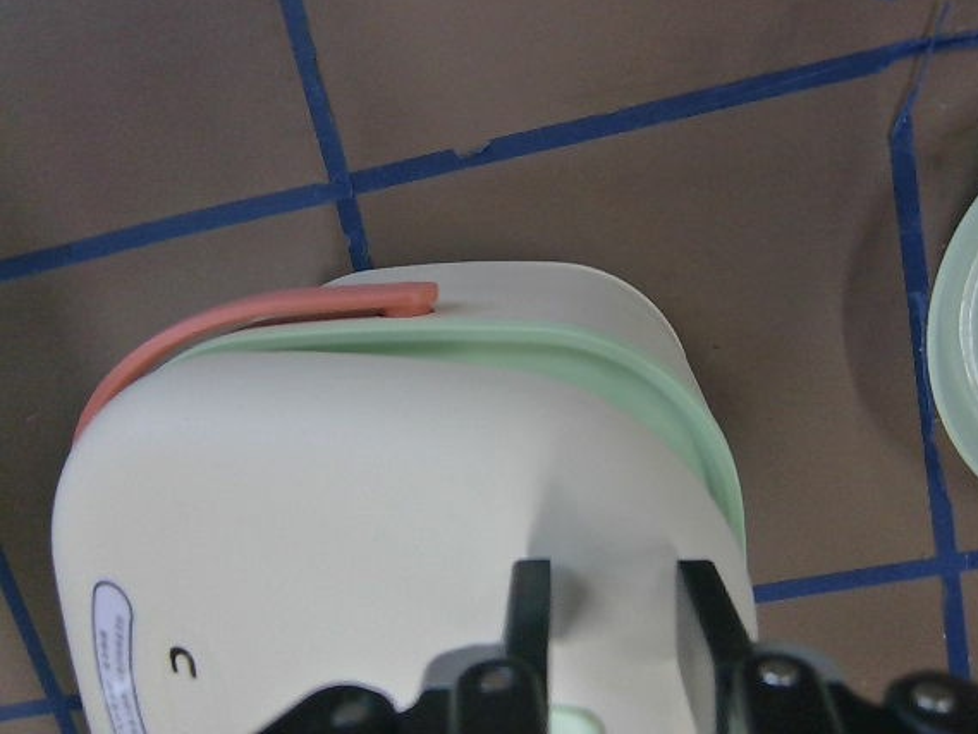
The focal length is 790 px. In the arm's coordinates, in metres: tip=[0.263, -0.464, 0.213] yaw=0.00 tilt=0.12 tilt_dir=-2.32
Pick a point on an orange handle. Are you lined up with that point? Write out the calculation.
Orange handle: at (403, 299)
Spot straight below the gripper: (614, 603)
Error right in the picture ≈ -0.061 m
Error up in the picture ≈ 0.052 m
Picture right, in the arm's axes = (cos(yaw), sin(yaw)) = (cos(0.00), sin(0.00)) = (1.000, 0.000)
Picture up, in the arm's axes = (-sin(yaw), cos(yaw)) = (0.000, 1.000)
Move = error right × picture right + error up × picture up = -0.061 × (1.000, 0.000) + 0.052 × (0.000, 1.000) = (-0.061, 0.052) m
Target = tip + move = (0.263, -0.464) + (-0.061, 0.052) = (0.202, -0.412) m
Length of the move = √((-0.061)² + 0.052²) = 0.080 m
Lined up (within 0.02 m)? 0.080 ≥ 0.02, so no
